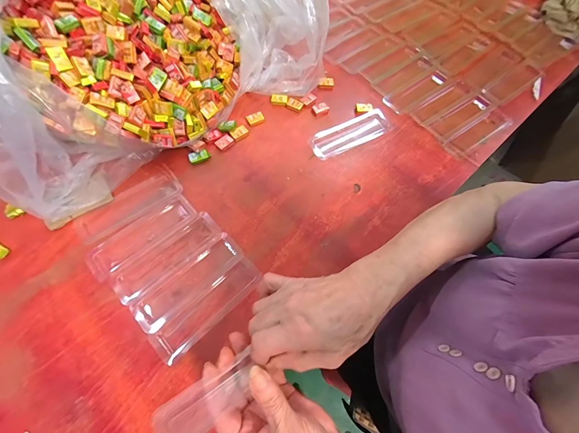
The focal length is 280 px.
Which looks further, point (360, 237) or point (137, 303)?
point (360, 237)

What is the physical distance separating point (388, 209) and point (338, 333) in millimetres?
221

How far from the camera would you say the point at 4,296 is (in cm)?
32.7

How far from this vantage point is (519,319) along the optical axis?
0.25 meters

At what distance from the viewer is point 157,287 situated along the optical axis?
33.3cm

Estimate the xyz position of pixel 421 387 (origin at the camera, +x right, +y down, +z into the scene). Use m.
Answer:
(0.141, 0.183, 0.294)

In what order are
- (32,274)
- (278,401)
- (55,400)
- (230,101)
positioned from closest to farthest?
(278,401)
(55,400)
(32,274)
(230,101)

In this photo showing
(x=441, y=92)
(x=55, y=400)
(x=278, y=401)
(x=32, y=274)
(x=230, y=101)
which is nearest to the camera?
(x=278, y=401)

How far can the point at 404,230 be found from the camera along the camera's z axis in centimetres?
30.4

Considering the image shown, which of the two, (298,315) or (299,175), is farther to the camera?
(299,175)

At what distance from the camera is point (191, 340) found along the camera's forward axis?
12.37 inches

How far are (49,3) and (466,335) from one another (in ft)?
2.09

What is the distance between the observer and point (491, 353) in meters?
0.27

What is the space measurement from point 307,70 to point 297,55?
0.173 ft

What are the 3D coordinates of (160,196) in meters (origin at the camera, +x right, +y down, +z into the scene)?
(-0.180, -0.028, 0.383)

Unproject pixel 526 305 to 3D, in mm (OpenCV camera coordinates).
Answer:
(211, 79, 245)

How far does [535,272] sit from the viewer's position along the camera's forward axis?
24.3 centimetres

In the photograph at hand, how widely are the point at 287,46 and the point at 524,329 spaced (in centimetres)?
49.8

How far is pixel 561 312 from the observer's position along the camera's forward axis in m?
0.22

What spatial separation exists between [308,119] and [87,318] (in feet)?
1.33

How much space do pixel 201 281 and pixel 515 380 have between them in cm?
32.0

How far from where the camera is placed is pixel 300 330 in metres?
0.22
